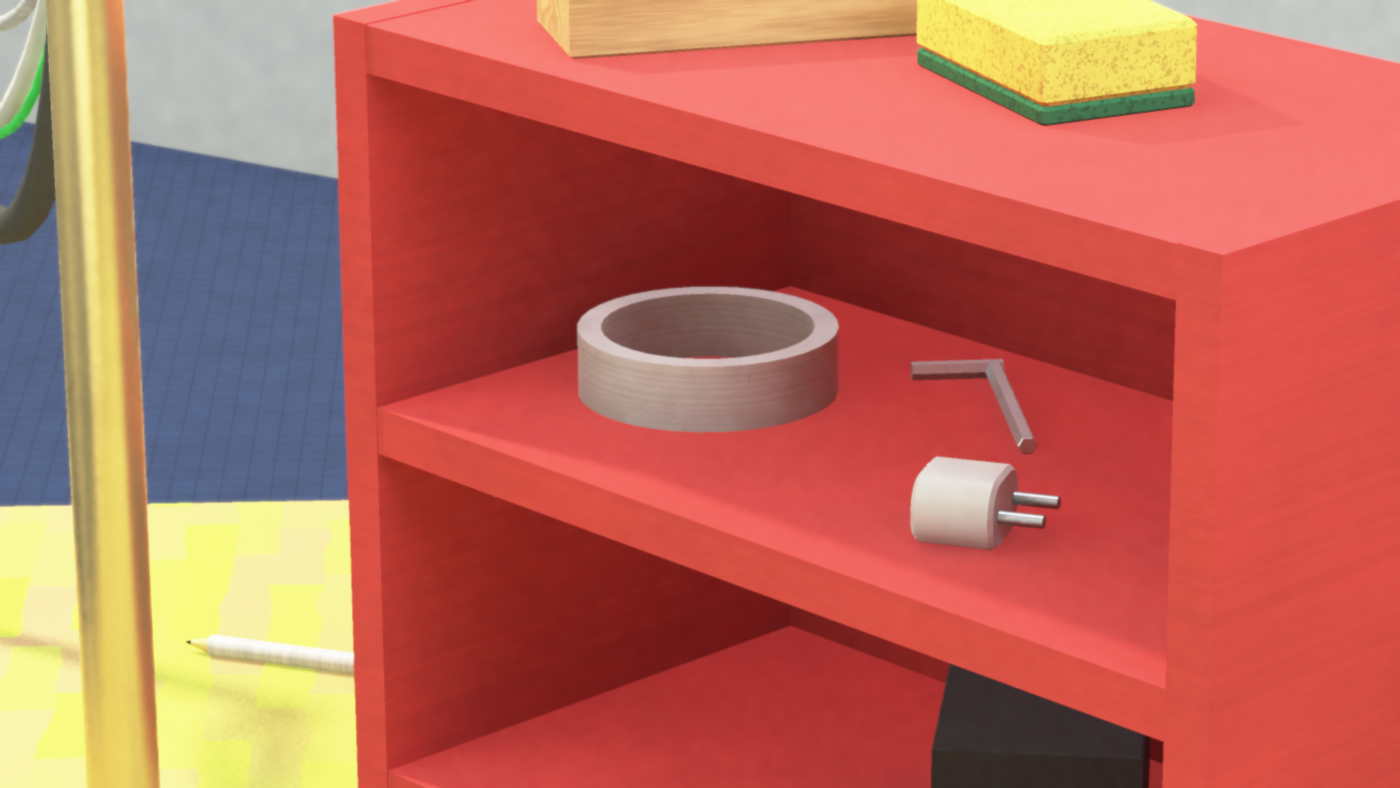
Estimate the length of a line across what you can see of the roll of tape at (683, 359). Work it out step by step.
True size ≈ 9.1 cm
Opposite edges: (578, 359), (837, 359)
Size in the image = 837 - 578 = 259 px
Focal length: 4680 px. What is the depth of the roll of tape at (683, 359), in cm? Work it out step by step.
Distance = focal length × true size / size in the image = 4680 × 9.1 / 259 = 164.4 cm
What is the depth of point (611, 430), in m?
1.63
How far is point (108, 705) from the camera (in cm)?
153.9
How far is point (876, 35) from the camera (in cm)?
158.2
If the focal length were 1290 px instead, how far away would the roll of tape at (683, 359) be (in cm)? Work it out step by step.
Distance = focal length × true size / size in the image = 1290 × 9.1 / 259 = 45.3 cm
